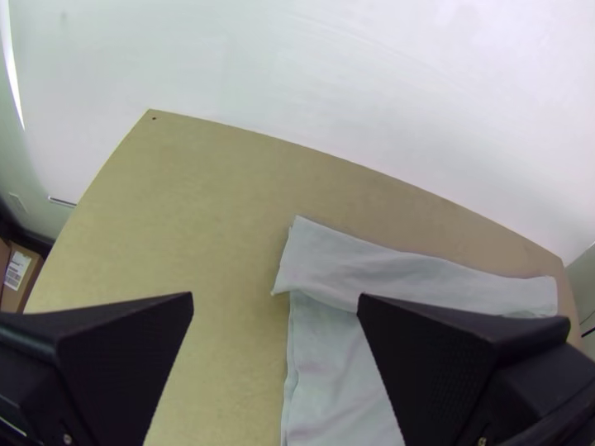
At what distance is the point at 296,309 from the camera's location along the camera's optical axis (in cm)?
30.5

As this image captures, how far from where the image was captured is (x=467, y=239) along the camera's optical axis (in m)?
0.484

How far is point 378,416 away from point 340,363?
81mm

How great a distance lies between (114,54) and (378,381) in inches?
24.17

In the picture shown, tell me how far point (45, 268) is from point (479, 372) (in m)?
0.372

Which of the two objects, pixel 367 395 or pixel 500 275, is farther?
pixel 500 275

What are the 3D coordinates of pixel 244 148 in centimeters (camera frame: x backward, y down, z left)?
(-42.9, -11.7, 8.2)

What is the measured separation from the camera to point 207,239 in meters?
0.320

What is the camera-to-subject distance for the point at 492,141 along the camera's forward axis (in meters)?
0.431

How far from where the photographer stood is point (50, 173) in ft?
1.838

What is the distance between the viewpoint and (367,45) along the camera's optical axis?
340mm

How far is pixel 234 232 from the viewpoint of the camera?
0.337 meters

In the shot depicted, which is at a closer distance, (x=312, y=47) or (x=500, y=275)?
(x=312, y=47)

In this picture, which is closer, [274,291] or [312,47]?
[274,291]

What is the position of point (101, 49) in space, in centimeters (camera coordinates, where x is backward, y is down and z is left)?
(-33.0, -29.9, 32.4)

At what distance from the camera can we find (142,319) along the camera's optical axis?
2.58 inches

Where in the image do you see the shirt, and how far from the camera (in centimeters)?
(344, 363), 28.4 centimeters

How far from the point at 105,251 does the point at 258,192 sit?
0.696 feet
